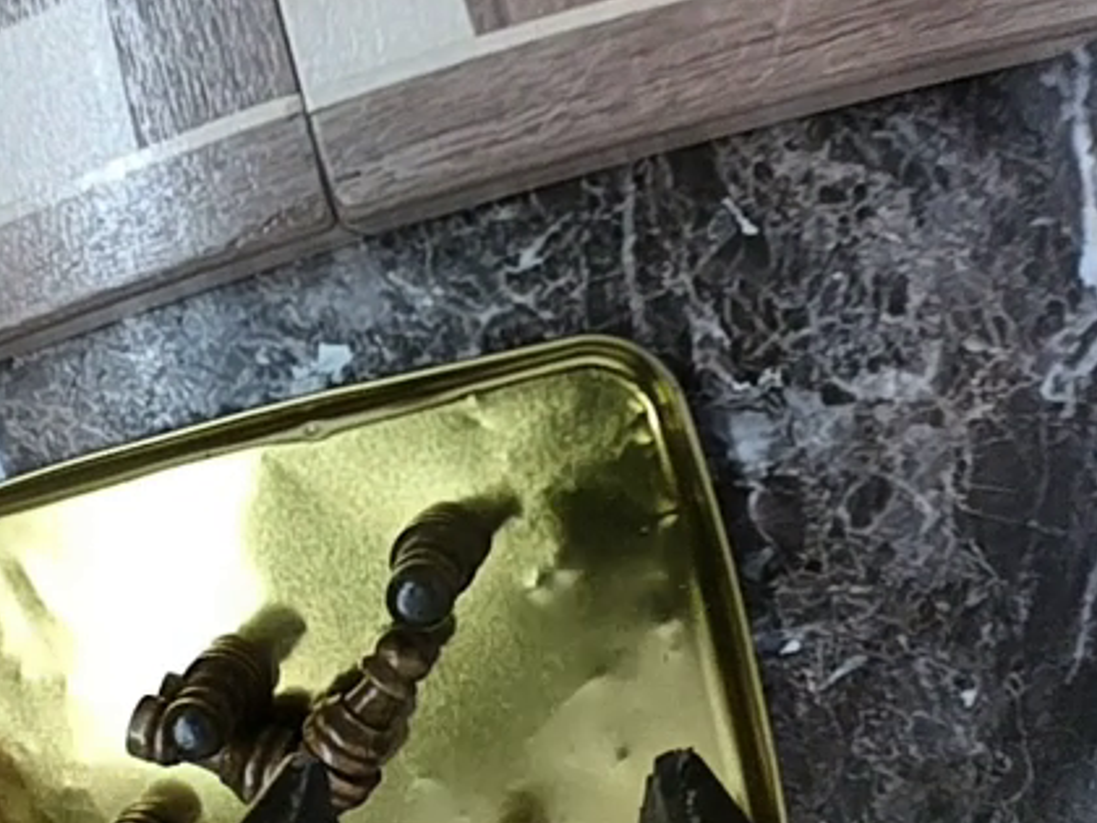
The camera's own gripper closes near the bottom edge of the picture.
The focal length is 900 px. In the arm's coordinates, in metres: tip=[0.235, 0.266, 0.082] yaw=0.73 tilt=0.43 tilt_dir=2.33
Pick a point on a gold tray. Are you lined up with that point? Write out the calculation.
Gold tray: pixel (32, 602)
Where the gripper would land: (496, 620)
Error right in the picture ≈ -0.093 m
Error up in the picture ≈ -0.001 m
Picture right, in the arm's axes = (cos(yaw), sin(yaw)) = (cos(0.73), sin(0.73)) = (0.745, 0.667)
Picture up, in the arm's axes = (-sin(yaw), cos(yaw)) = (-0.667, 0.745)
Move = error right × picture right + error up × picture up = -0.093 × (0.745, 0.667) + (-0.001) × (-0.667, 0.745) = (-0.069, -0.063) m
Goal = tip + move = (0.235, 0.266) + (-0.069, -0.063) = (0.166, 0.203) m
Distance to move = √((-0.069)² + (-0.063)²) = 0.093 m
Lined up (within 0.02 m)? 0.093 ≥ 0.02, so no
